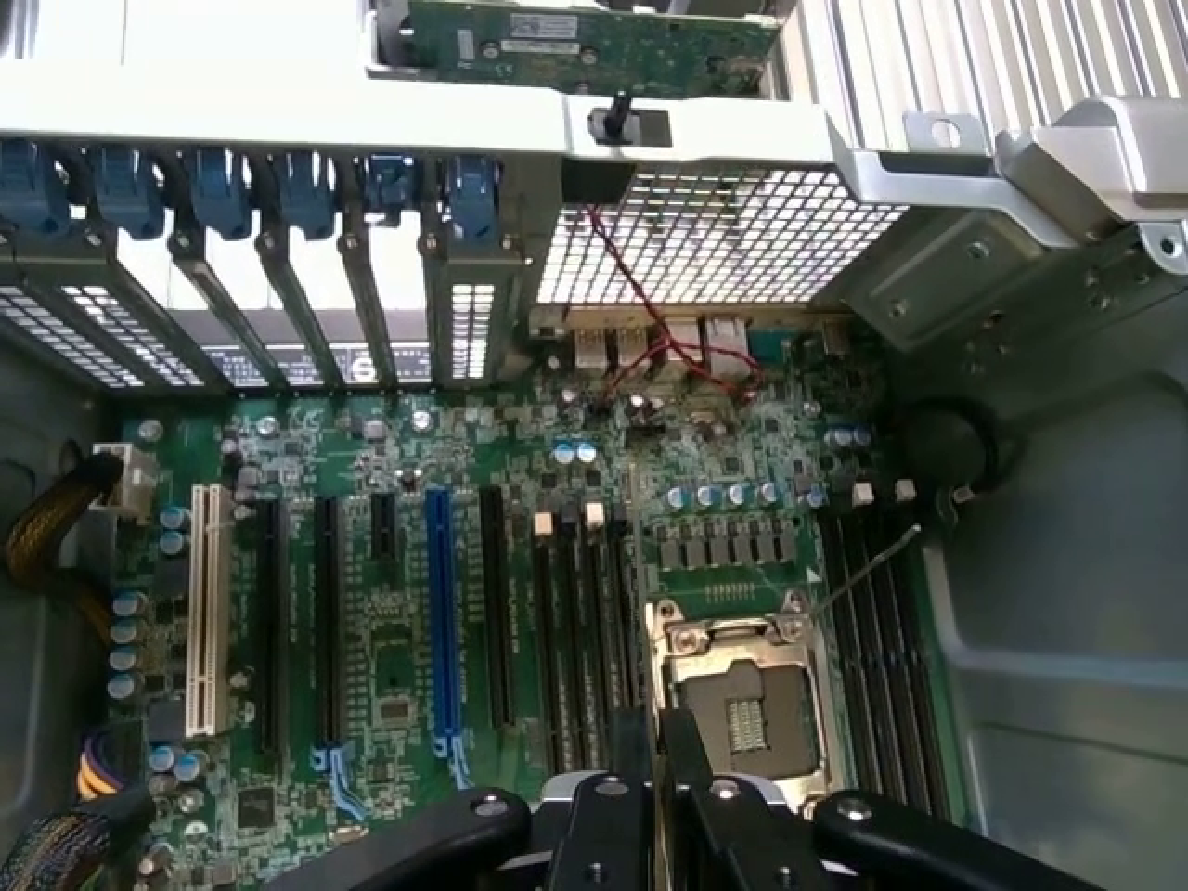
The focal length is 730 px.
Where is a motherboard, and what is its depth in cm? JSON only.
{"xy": [390, 604], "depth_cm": 27.6}
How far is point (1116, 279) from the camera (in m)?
0.212
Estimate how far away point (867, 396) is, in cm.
33.4
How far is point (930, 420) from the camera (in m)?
0.308
